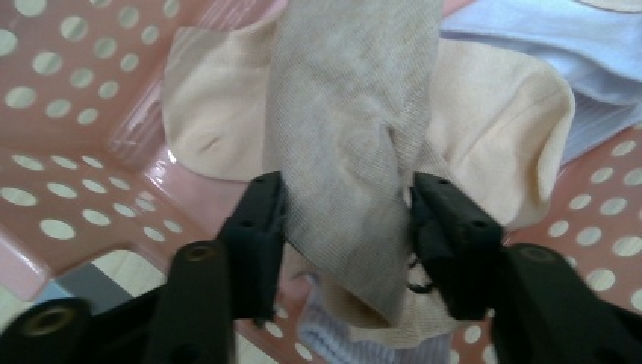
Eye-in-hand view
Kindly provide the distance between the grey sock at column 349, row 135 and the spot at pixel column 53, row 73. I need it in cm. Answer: around 11.0cm
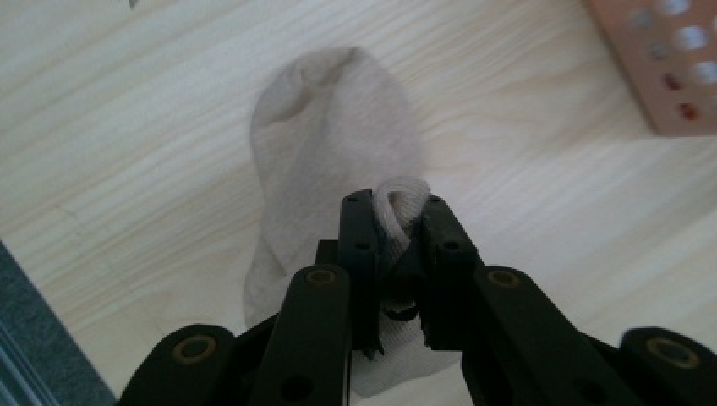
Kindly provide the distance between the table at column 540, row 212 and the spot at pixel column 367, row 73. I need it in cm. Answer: around 10.8cm
